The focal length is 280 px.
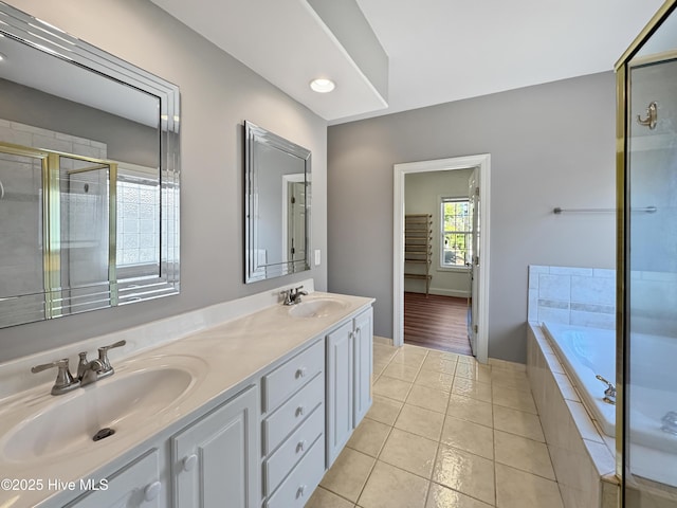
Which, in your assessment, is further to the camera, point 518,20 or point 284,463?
point 518,20

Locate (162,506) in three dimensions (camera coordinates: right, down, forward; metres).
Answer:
(-0.45, 0.64, 0.72)

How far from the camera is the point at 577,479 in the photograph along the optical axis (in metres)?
1.25

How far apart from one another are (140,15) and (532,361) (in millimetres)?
3317

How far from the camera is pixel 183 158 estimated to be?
1.33 meters

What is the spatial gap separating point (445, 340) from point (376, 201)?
189 cm

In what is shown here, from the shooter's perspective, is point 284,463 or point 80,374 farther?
point 284,463

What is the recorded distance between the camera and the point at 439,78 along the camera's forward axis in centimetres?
244

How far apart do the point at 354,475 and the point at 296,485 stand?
1.53 feet

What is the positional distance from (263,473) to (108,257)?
1006 mm

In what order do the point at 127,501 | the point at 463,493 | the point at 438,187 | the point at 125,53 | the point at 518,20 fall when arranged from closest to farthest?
1. the point at 127,501
2. the point at 125,53
3. the point at 463,493
4. the point at 518,20
5. the point at 438,187

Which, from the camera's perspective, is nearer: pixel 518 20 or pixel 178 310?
pixel 178 310

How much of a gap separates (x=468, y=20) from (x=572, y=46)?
35.5 inches

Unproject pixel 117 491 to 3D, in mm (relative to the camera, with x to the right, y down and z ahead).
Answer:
(-481, 518, 618)

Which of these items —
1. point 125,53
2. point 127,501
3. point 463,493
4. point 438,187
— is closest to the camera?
point 127,501

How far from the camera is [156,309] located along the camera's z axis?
125 cm

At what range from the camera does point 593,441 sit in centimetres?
118

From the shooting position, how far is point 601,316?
2.40m

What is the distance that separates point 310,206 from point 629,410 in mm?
2043

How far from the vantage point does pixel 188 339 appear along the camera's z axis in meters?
1.30

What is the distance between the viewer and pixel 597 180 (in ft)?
7.82

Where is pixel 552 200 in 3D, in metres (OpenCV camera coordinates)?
(1.90, -0.47, 2.51)

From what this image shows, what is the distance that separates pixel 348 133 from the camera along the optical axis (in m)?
3.33
